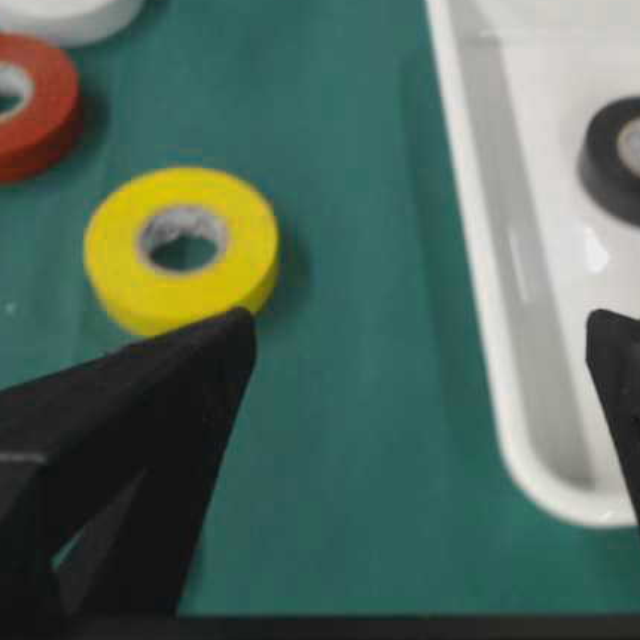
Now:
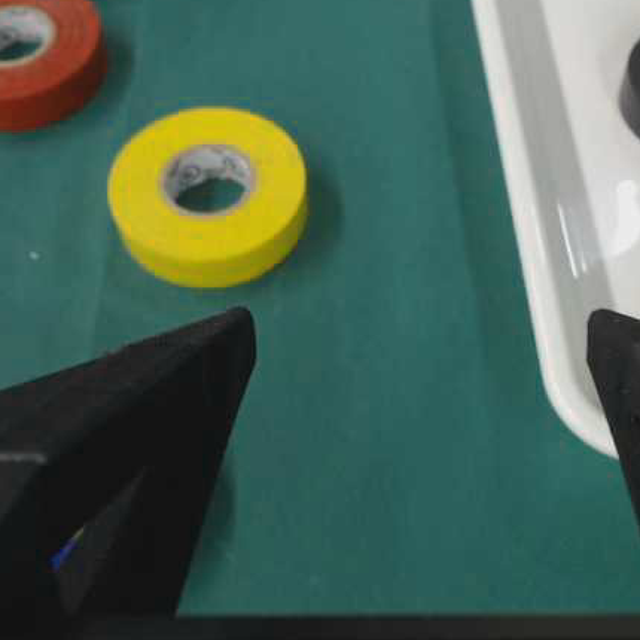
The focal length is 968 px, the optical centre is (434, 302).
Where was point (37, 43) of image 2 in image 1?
[16, 100]
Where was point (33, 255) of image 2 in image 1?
[9, 308]
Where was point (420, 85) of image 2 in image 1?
[388, 149]
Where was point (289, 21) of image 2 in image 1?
[262, 83]
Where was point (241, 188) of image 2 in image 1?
[214, 247]
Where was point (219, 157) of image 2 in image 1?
[193, 216]
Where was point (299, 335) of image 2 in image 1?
[268, 393]
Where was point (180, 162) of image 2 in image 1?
[156, 222]
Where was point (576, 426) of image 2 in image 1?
[534, 489]
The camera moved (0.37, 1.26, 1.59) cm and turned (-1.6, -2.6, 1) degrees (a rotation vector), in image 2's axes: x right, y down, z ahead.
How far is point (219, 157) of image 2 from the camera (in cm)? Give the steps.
In image 1: (193, 216)
Lens distortion: small
Corrected for the turn = (193, 216) rotated by (1.6, 2.6, -1) degrees = (237, 194)
Parallax in y = 194 - 157 = 37 px
Pixels from centre = 194 - 302 = -108 px
Depth = (focal length × move down - pixels from centre × move ahead) / parallax = (968 × 1.26 - (-108) × 1.59) / 37 = (1219.68 - (-171.72)) / 37 = 1391.4 / 37 = 37.6 cm
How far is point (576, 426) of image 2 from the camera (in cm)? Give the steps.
In image 1: (534, 489)
Lens distortion: small
Corrected for the turn = (534, 489) rotated by (1.6, 2.6, -1) degrees = (581, 460)
Parallax in y = 460 - 426 = 34 px
Pixels from centre = 460 - 302 = 158 px
Depth = (focal length × move down - pixels from centre × move ahead) / parallax = (968 × 1.26 - 158 × 1.59) / 34 = (1219.68 - 251.22) / 34 = 968.46 / 34 = 28.5 cm
